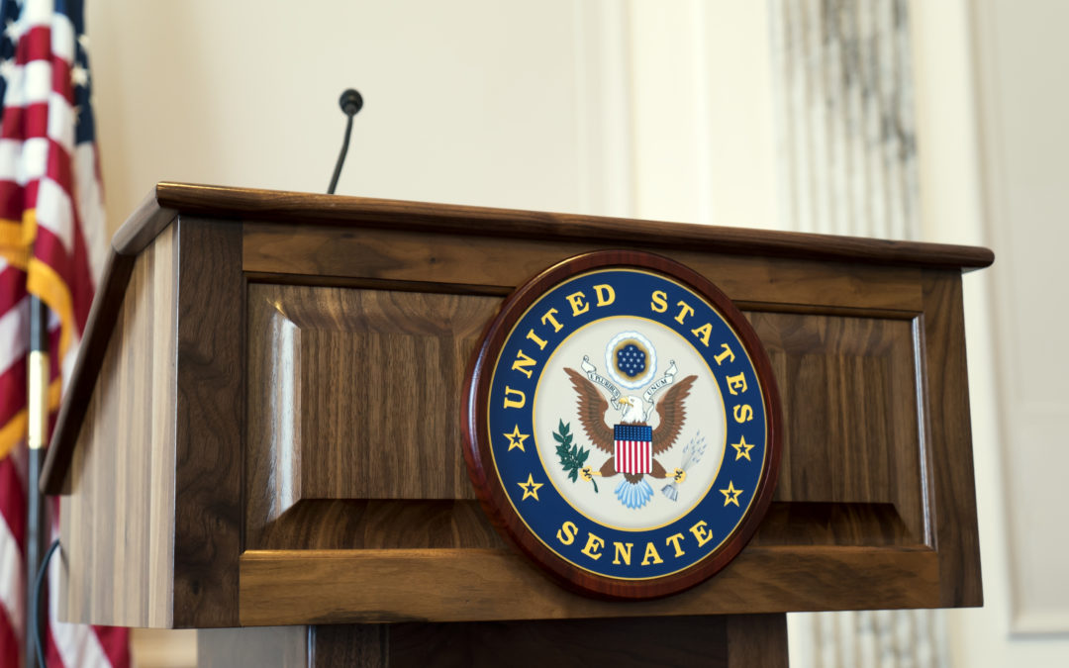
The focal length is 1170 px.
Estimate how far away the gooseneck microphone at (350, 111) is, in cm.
164.8
